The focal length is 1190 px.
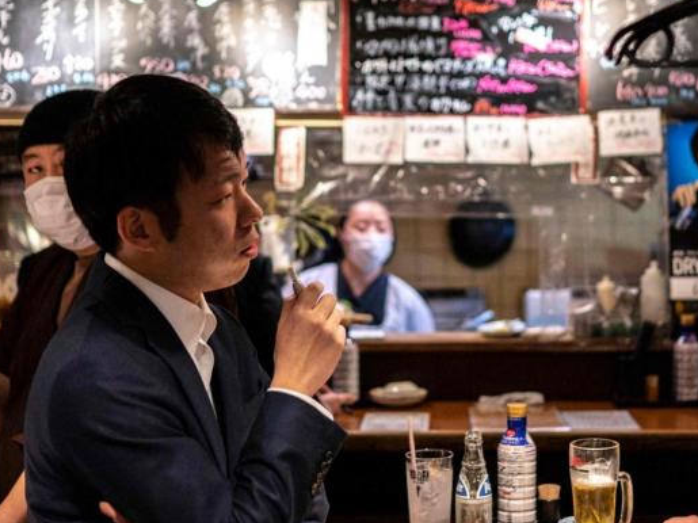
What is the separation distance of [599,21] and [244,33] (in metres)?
1.67

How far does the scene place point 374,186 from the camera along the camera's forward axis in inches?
231

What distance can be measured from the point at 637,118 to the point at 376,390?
69.7 inches

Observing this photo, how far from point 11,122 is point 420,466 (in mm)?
3431

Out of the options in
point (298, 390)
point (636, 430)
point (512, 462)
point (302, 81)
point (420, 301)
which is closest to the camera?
point (298, 390)

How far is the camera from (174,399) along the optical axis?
78.0 inches

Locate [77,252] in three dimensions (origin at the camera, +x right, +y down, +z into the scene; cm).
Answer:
(-73, -2, 328)

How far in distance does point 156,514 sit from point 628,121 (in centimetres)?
415

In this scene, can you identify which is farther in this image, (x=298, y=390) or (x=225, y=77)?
(x=225, y=77)

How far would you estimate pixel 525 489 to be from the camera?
9.93 ft

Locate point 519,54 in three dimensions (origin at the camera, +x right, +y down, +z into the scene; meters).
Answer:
(0.81, -0.97, 5.59)

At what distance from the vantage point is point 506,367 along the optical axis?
544cm

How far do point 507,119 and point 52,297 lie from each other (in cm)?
294

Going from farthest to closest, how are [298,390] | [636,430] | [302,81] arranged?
[302,81]
[636,430]
[298,390]

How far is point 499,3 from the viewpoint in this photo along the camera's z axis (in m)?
5.59

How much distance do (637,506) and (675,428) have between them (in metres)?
0.36

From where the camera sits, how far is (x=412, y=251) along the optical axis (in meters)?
7.99

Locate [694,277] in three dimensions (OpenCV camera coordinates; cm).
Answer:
(162, 7, 550)

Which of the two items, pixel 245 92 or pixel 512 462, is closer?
pixel 512 462

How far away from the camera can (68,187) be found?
2106 mm

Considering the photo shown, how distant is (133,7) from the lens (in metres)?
5.67

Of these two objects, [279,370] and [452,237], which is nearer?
[279,370]

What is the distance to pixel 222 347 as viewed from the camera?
2.26 m
